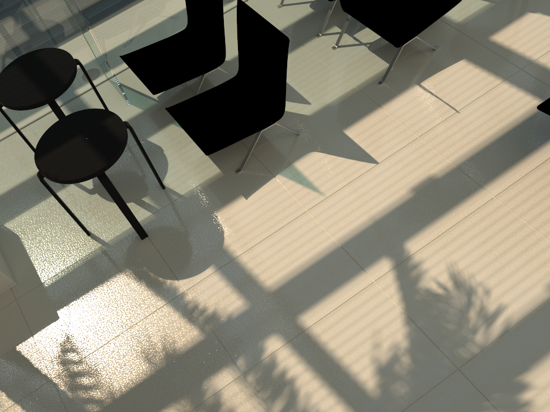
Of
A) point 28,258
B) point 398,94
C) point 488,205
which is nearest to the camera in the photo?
point 488,205

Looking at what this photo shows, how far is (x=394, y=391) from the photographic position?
2.95m

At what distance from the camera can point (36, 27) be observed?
4.70m

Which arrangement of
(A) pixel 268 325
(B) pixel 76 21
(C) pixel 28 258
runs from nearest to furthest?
(A) pixel 268 325 → (C) pixel 28 258 → (B) pixel 76 21

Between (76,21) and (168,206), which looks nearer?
(168,206)

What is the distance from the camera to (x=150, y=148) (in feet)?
15.2

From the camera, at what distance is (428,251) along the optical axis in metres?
3.53

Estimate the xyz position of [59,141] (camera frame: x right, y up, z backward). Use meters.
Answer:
(-1.54, 0.45, -3.70)

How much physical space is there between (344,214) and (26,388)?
267 cm

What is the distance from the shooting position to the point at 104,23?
16.5ft

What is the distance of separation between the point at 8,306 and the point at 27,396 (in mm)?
824

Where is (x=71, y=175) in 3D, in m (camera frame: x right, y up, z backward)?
(-1.38, 0.20, -3.47)

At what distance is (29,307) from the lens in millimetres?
3797

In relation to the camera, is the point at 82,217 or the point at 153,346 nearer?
the point at 153,346

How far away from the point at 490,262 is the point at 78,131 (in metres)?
3.07

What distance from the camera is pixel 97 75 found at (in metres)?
5.26

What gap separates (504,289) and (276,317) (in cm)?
156

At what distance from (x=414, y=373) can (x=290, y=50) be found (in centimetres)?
340

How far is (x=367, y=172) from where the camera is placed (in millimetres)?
4070

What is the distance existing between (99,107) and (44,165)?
1675 millimetres

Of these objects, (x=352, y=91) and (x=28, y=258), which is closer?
(x=28, y=258)

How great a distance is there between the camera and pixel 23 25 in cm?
463

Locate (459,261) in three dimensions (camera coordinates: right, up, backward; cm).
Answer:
(130, -39, -345)
